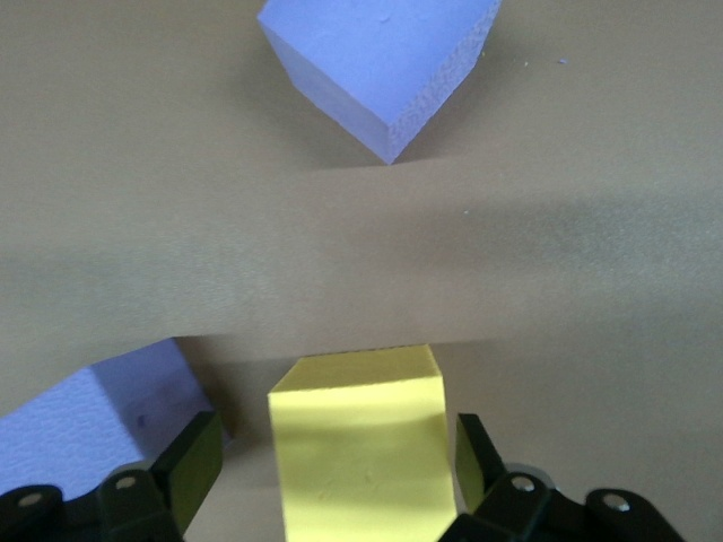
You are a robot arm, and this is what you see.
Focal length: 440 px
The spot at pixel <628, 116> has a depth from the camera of 200 mm.
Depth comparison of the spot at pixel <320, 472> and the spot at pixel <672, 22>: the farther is the spot at pixel <672, 22>.
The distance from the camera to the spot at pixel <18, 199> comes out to 216 mm.
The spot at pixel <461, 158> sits 204 mm from the camera.
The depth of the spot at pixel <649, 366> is 203 mm.
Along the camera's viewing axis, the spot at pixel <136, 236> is 213 mm out.
